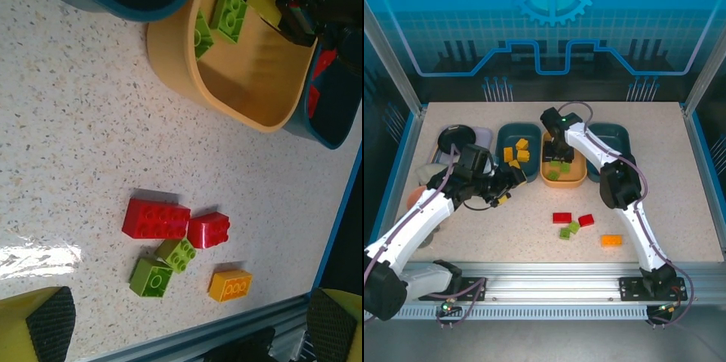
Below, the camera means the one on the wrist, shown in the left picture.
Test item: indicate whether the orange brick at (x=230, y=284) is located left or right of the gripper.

right

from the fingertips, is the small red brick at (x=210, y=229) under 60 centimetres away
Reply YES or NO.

YES.

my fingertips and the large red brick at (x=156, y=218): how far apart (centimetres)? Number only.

19.9

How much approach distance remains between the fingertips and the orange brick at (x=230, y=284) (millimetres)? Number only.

241

